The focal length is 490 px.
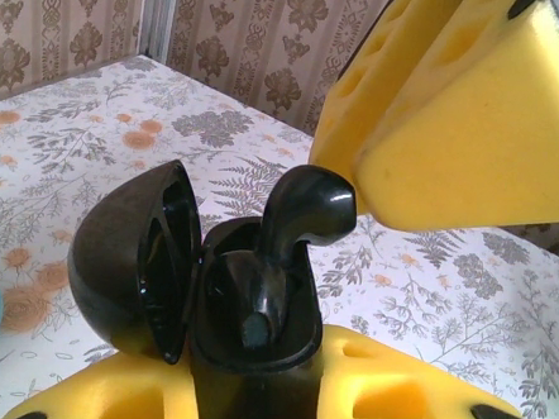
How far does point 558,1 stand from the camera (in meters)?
0.07

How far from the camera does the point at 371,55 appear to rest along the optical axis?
0.12 metres

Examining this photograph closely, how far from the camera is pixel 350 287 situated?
51.4cm

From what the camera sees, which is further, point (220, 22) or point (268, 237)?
point (220, 22)

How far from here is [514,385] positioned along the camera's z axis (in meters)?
0.47

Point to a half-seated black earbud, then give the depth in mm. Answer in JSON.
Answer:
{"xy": [297, 213], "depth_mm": 87}

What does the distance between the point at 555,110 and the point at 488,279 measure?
1.854 feet

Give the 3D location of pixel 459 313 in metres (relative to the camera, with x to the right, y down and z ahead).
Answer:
(0.185, 0.106, 0.530)

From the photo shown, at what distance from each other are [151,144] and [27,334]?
0.987 feet

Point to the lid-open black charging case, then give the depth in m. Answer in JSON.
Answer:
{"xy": [137, 261], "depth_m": 0.066}

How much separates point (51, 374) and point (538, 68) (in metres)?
0.37

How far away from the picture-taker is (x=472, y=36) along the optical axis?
0.08m

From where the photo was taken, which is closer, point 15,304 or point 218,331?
point 218,331

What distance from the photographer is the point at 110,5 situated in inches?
29.22

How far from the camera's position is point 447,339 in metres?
0.49

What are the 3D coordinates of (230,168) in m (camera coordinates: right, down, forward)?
(-0.062, -0.052, 0.619)

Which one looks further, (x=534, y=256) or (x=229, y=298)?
(x=534, y=256)

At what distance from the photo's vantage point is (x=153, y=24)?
82.6 centimetres

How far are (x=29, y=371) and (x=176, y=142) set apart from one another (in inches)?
13.83
